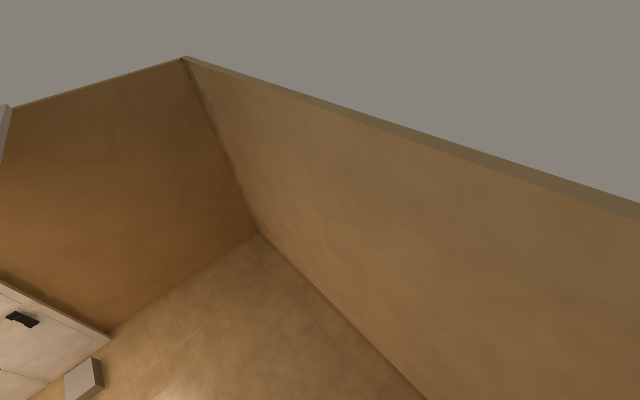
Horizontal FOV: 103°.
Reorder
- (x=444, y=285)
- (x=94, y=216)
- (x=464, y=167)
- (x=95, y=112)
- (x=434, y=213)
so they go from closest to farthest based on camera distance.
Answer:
(x=464, y=167)
(x=434, y=213)
(x=444, y=285)
(x=95, y=112)
(x=94, y=216)

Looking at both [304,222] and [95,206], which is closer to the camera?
[304,222]

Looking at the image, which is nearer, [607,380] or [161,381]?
[607,380]

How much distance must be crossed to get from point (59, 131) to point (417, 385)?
405.2cm

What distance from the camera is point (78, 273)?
2826 mm

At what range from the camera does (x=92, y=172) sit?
8.197 ft

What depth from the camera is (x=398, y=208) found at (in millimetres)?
1281

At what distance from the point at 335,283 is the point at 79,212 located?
2721 millimetres

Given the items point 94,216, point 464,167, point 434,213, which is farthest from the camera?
point 94,216

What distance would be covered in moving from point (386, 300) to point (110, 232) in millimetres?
3027

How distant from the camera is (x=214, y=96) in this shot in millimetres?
2451

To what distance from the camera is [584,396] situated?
1034 millimetres

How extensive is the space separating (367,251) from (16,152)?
295.6 cm

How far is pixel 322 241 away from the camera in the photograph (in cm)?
235.3

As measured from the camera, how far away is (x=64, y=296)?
2837 millimetres

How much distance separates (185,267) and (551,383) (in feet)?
13.092

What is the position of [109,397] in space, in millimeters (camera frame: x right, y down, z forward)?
(-2361, 2215, 2852)

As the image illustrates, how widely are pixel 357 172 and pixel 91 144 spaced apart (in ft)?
8.513

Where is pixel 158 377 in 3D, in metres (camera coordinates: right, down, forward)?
(-1.866, 2.050, 2.938)

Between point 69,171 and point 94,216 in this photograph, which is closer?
point 69,171

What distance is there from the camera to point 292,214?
101.86 inches

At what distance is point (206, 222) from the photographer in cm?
363.3

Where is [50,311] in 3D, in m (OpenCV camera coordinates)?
(-2.844, 1.177, 2.684)
